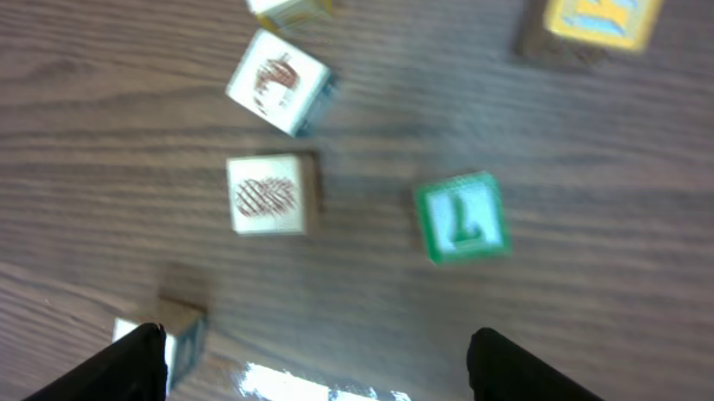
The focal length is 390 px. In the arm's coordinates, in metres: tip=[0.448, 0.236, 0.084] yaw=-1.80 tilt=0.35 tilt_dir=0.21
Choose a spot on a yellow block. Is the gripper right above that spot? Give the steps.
Yellow block: pixel (607, 19)
Spot straight below the gripper: (357, 258)
Error right in the image ≈ 0.083 m
Error up in the image ≈ 0.092 m
Image right, in the arm's axes = (cos(yaw), sin(yaw)) = (cos(-1.80), sin(-1.80)) = (-0.227, -0.974)
Image up, in the arm's axes = (-sin(yaw), cos(yaw)) = (0.974, -0.227)
Move = error right × image right + error up × image up = 0.083 × (-0.227, -0.974) + 0.092 × (0.974, -0.227) = (0.071, -0.102) m
Target = tip + move = (0.448, 0.236) + (0.071, -0.102) = (0.519, 0.134) m
Distance to move = √(0.071² + (-0.102)²) = 0.124 m
Lined up (within 0.02 m)? 0.124 ≥ 0.02, so no
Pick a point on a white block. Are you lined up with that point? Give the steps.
White block: pixel (272, 187)
Spot straight below the gripper: (357, 258)
Error right in the image ≈ -0.032 m
Error up in the image ≈ 0.035 m
Image right, in the arm's axes = (cos(yaw), sin(yaw)) = (cos(-1.80), sin(-1.80)) = (-0.227, -0.974)
Image up, in the arm's axes = (-sin(yaw), cos(yaw)) = (0.974, -0.227)
Move = error right × image right + error up × image up = -0.032 × (-0.227, -0.974) + 0.035 × (0.974, -0.227) = (0.041, 0.023) m
Target = tip + move = (0.448, 0.236) + (0.041, 0.023) = (0.489, 0.259) m
Distance to move = √(0.041² + 0.023²) = 0.047 m
Lined up (within 0.02 m)? 0.047 ≥ 0.02, so no
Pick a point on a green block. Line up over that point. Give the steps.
Green block: pixel (460, 211)
Spot straight below the gripper: (357, 258)
Error right in the image ≈ 0.040 m
Error up in the image ≈ 0.028 m
Image right, in the arm's axes = (cos(yaw), sin(yaw)) = (cos(-1.80), sin(-1.80)) = (-0.227, -0.974)
Image up, in the arm's axes = (-sin(yaw), cos(yaw)) = (0.974, -0.227)
Move = error right × image right + error up × image up = 0.040 × (-0.227, -0.974) + 0.028 × (0.974, -0.227) = (0.018, -0.045) m
Target = tip + move = (0.448, 0.236) + (0.018, -0.045) = (0.466, 0.191) m
Distance to move = √(0.018² + (-0.045)²) = 0.048 m
Lined up before the move (within 0.02 m)? 0.048 ≥ 0.02, so no
